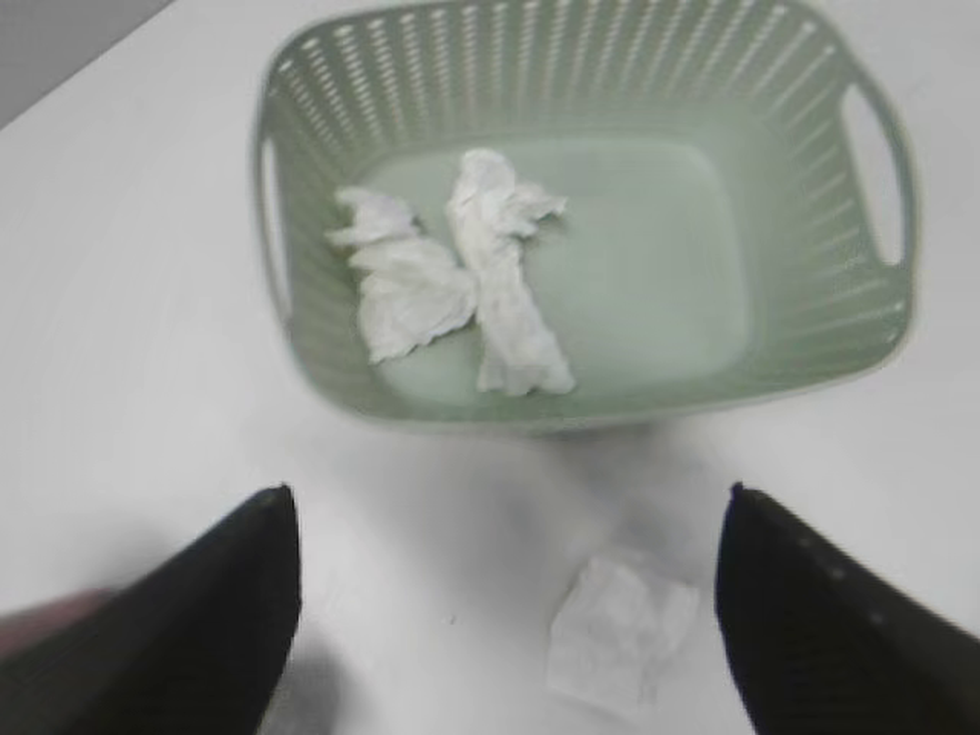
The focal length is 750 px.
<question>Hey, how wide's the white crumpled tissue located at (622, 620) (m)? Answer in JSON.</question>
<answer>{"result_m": 0.048}</answer>
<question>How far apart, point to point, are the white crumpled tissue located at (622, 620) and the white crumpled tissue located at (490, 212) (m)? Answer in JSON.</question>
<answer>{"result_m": 0.188}</answer>
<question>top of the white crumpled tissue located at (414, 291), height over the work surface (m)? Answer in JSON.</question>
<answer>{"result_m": 0.018}</answer>
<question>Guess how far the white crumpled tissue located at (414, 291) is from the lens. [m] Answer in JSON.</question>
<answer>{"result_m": 0.337}</answer>
